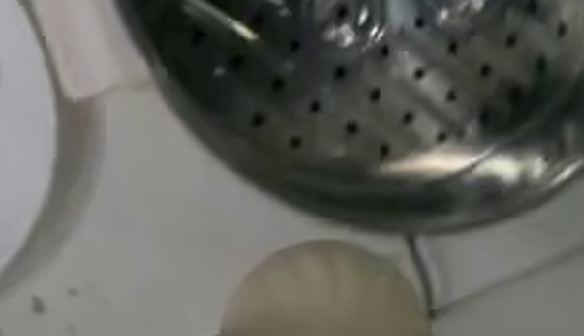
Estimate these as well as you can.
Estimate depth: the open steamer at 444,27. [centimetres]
34.5 centimetres

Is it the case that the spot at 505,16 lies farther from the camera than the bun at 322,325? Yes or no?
yes

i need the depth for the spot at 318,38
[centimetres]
33.9 centimetres

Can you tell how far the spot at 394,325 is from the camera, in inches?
8.9 inches

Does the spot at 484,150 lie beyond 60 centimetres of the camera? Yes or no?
no

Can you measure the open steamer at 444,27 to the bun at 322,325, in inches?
7.7 inches

